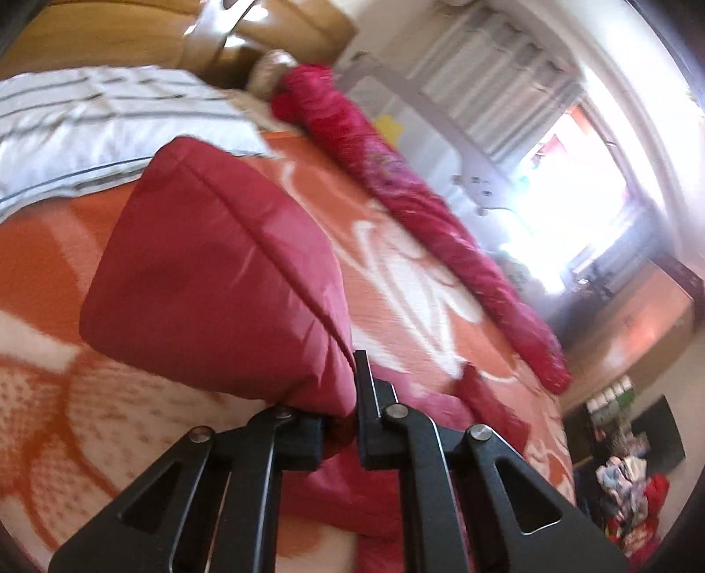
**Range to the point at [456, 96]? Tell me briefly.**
That's 149.4 centimetres.

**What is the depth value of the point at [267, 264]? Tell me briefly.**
I'd say 7.8 centimetres.

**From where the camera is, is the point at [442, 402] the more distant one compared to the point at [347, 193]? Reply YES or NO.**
NO

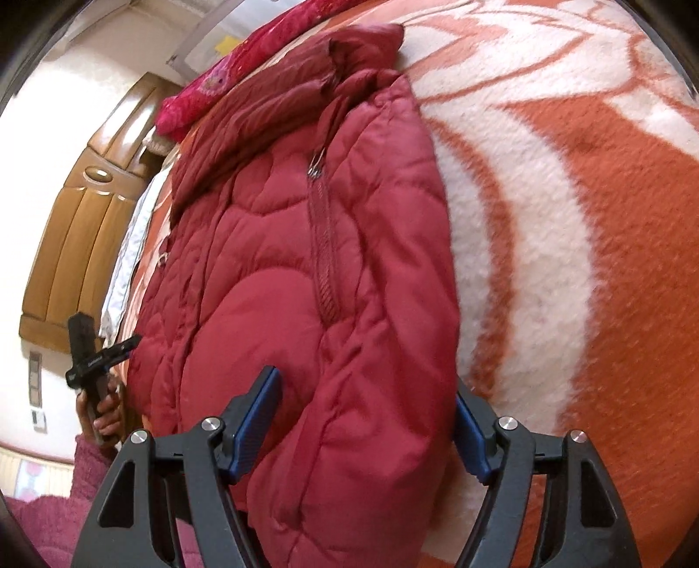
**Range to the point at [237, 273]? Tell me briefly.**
That's 19.5 centimetres.

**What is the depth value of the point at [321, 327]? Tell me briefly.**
I'd say 13.9 centimetres.

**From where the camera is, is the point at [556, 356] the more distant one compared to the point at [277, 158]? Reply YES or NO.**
NO

